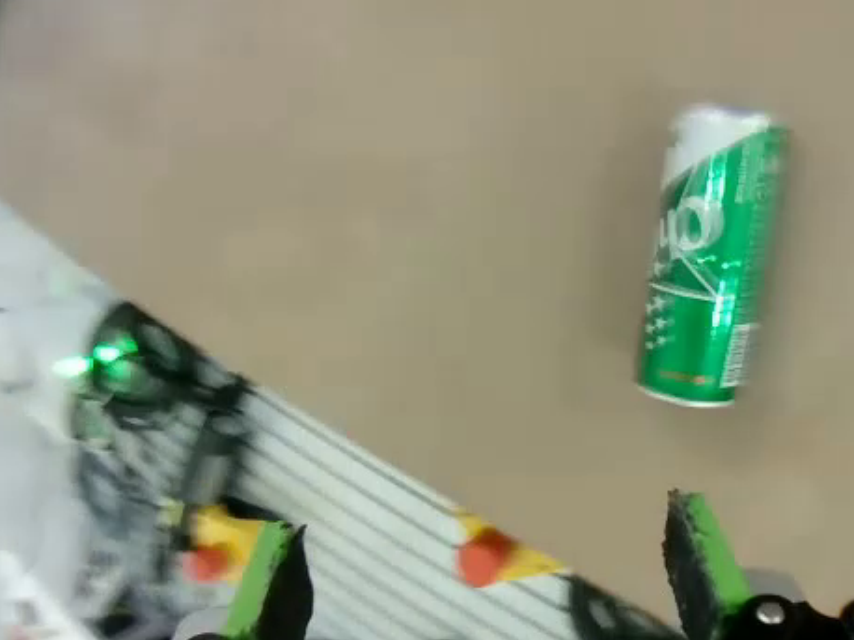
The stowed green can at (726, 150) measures 4.9 cm across.
